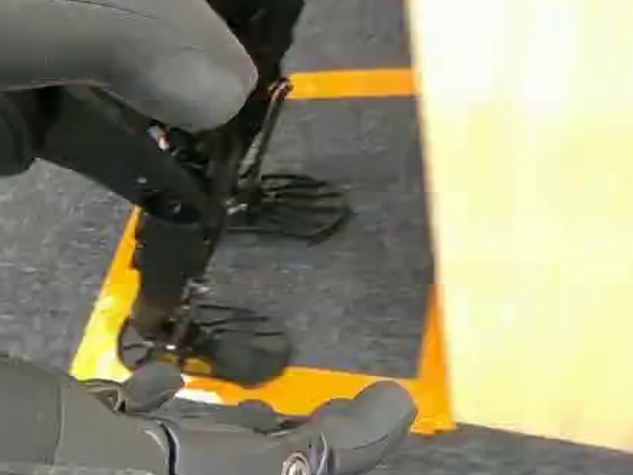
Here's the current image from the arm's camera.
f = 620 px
<question>Please tell me the depth of the spot at 582,467 as seen from the camera.</question>
<answer>approximately 82.5 cm</answer>
<question>How far is the spot at 261,350 from where the picture was taken?</question>
<answer>approximately 88.0 cm</answer>
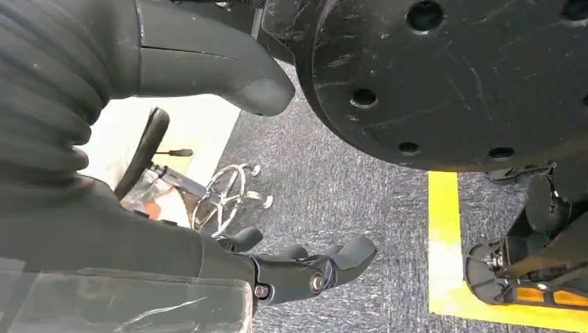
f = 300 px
<question>Please tell me the depth of the spot at 360,97 as seen from the camera.</question>
<answer>approximately 10.5 cm</answer>
<question>How far is the spot at 533,304 from where the picture was taken?</question>
<answer>approximately 49.6 cm</answer>
